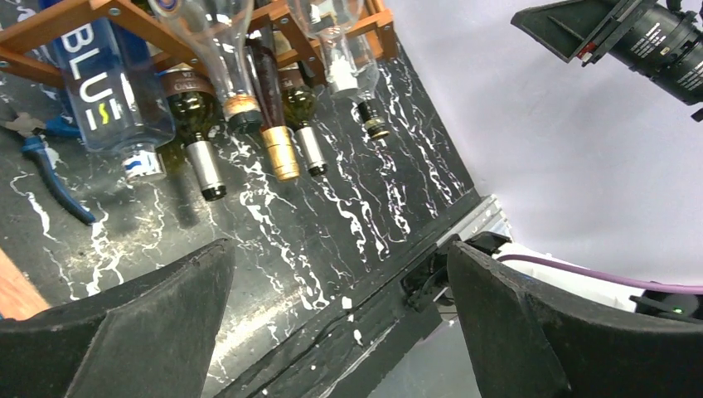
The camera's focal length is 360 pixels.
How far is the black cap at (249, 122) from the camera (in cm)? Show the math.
Real span ≈ 2.8 cm
Endpoints: (229, 126), (262, 120)
Span in pixels = sqrt((262 - 229)^2 + (126 - 120)^2) = 34 px
Distance from the camera = focal length * real span / span in pixels = 360 * 2.8 / 34 = 29.6 cm
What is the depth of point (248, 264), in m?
0.512
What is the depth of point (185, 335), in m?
0.103
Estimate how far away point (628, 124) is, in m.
0.637
